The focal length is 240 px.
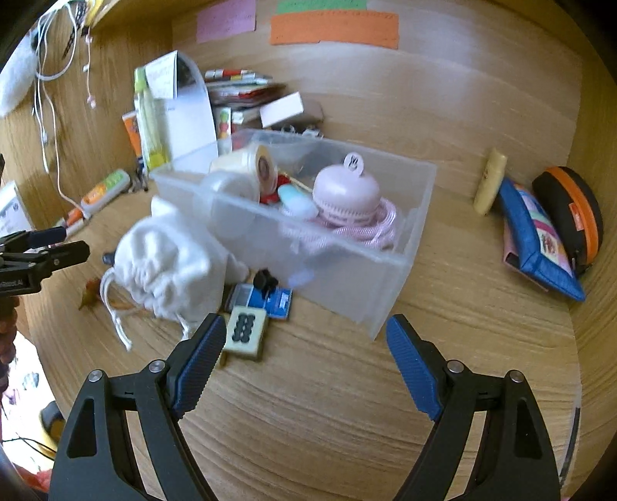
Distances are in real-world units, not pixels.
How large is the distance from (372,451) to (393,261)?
0.115 metres

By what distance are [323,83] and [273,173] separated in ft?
0.621

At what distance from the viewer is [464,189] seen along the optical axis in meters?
0.315

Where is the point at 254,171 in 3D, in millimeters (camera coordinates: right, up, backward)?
(-52, 87, -232)

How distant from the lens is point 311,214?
0.643ft

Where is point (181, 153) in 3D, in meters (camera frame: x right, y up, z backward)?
(-0.220, 0.183, -0.355)

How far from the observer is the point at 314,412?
0.124m

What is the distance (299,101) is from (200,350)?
32.2 cm

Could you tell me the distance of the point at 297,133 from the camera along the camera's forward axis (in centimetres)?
31.9

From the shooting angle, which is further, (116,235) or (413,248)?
(116,235)

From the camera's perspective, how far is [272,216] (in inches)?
5.53

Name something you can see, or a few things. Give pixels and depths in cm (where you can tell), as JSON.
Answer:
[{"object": "clear plastic bin", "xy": [385, 277]}, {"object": "mahjong tile", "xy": [245, 327], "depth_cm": 15.0}, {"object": "white drawstring pouch", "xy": [166, 266], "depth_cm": 12.6}]

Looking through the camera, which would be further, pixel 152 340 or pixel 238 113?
pixel 238 113

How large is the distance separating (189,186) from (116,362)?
15.9 cm

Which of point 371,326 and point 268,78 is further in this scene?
point 268,78

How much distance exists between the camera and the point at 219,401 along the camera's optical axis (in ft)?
0.412

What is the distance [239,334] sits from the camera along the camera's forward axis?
0.146 metres

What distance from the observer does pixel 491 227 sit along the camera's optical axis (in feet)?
0.862
